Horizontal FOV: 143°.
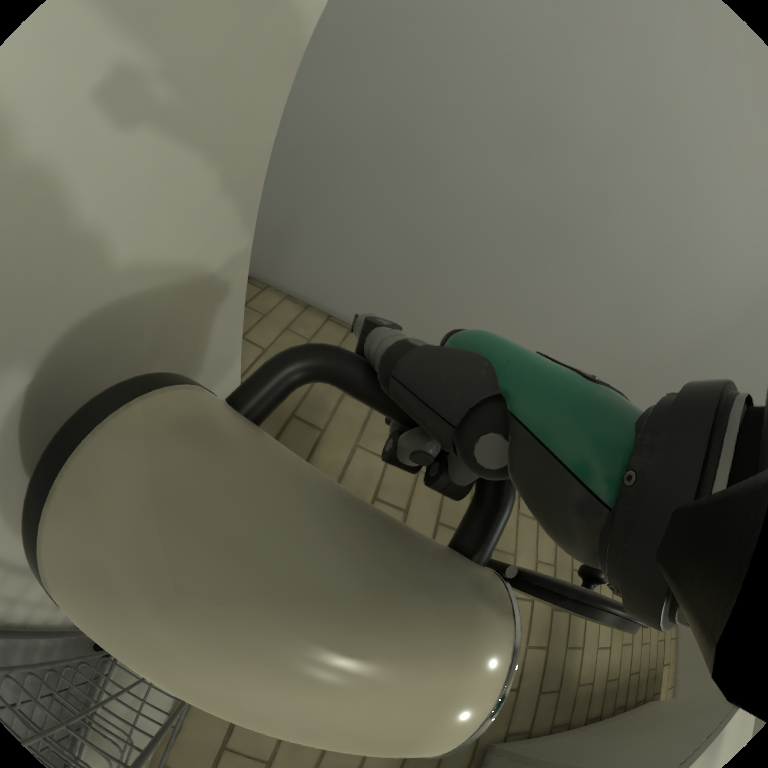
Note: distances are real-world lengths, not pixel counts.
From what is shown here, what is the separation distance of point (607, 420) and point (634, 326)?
0.793 metres

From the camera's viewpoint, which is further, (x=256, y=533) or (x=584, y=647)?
(x=584, y=647)

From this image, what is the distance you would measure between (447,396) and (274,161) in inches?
30.77

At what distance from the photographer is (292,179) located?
60.8 centimetres

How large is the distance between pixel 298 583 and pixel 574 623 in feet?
2.668

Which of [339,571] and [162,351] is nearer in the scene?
[339,571]

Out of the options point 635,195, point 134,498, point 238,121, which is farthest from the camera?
point 635,195

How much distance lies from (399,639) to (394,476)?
53.4 centimetres

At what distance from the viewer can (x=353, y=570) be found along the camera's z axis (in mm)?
88

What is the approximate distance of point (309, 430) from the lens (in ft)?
1.946

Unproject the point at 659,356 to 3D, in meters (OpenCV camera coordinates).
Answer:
(0.752, -0.075, 0.602)

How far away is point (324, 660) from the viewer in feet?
0.209

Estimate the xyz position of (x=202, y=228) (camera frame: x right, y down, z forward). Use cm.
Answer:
(-12.6, -10.8, 16.9)

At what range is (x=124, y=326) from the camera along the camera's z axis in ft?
0.464

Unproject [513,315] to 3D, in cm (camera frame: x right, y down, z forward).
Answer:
(31.5, -16.6, 69.2)

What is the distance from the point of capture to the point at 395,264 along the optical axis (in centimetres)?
69.8

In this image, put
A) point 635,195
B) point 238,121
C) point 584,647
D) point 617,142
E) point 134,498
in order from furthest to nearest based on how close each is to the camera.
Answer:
1. point 584,647
2. point 635,195
3. point 617,142
4. point 238,121
5. point 134,498

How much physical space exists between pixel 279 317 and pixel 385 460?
695mm

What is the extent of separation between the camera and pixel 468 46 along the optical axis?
0.317 meters

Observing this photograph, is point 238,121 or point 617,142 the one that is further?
point 617,142

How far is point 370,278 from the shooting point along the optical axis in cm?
74.1

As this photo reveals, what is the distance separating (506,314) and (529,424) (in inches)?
27.28

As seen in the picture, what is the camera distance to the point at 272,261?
779 millimetres
